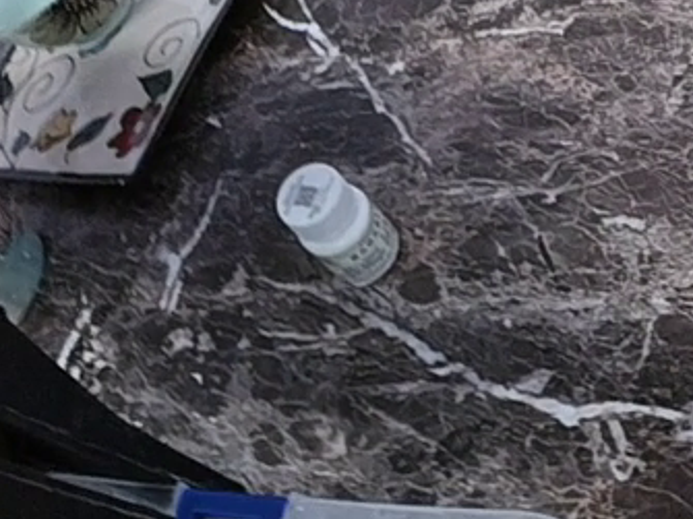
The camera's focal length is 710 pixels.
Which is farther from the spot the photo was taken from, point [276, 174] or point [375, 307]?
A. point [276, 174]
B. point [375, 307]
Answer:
A
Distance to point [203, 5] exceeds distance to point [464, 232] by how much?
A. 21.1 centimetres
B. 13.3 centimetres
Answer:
B
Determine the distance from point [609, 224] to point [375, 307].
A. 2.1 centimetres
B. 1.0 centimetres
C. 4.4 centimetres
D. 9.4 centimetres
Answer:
D
